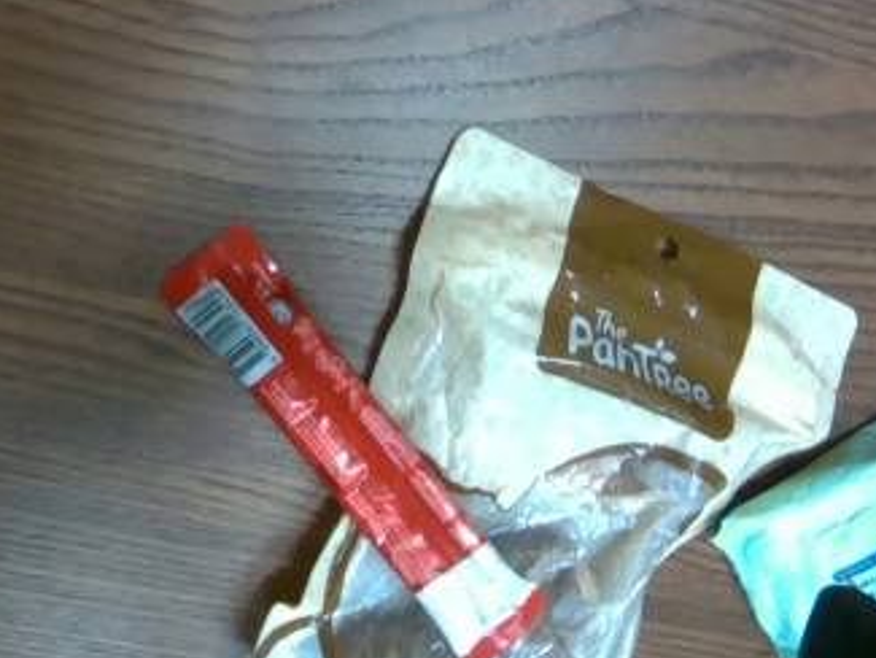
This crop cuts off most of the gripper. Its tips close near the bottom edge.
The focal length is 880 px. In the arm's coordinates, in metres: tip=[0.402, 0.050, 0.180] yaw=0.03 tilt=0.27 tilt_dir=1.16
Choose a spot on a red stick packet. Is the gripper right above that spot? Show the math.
Red stick packet: pixel (227, 292)
Where the gripper would land: (250, 316)
Error right in the picture ≈ -0.007 m
Error up in the picture ≈ 0.007 m
Picture right, in the arm's axes = (cos(yaw), sin(yaw)) = (cos(0.03), sin(0.03)) = (1.000, 0.030)
Picture up, in the arm's axes = (-sin(yaw), cos(yaw)) = (-0.030, 1.000)
Move = error right × picture right + error up × picture up = -0.007 × (1.000, 0.030) + 0.007 × (-0.030, 1.000) = (-0.007, 0.007) m
Goal = tip + move = (0.402, 0.050) + (-0.007, 0.007) = (0.395, 0.057) m
Distance to move = √((-0.007)² + 0.007²) = 0.010 m
Lined up (within 0.02 m)? 0.010 < 0.02, so yes
